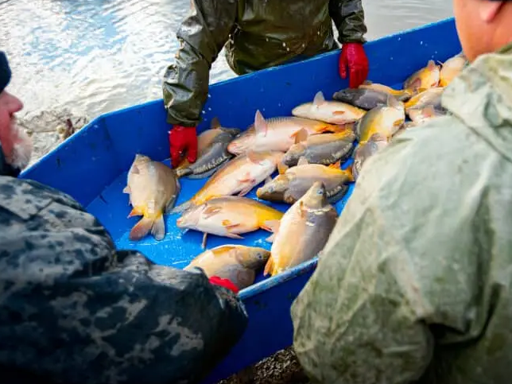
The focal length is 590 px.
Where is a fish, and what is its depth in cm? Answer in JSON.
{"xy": [277, 133], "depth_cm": 197.8}
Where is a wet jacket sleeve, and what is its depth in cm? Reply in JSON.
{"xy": [200, 40], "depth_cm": 190.8}
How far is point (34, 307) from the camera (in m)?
0.87
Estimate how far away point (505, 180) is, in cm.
74.8
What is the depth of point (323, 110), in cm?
207.2
